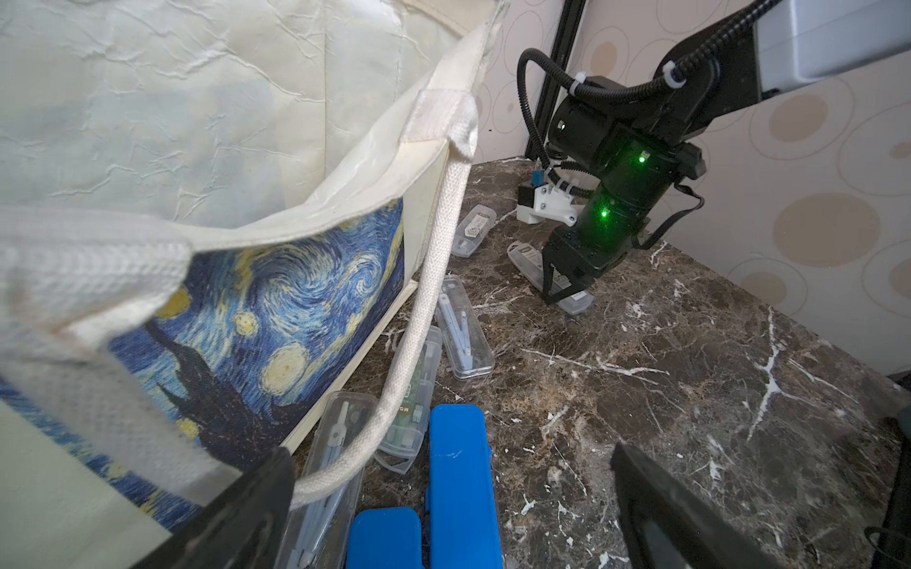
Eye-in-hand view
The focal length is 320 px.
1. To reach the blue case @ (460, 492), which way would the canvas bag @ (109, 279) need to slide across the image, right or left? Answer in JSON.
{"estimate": "right"}
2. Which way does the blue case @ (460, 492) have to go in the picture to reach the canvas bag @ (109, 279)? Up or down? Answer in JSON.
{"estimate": "up"}
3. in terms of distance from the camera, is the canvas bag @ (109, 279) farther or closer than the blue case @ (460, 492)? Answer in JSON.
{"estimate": "closer"}
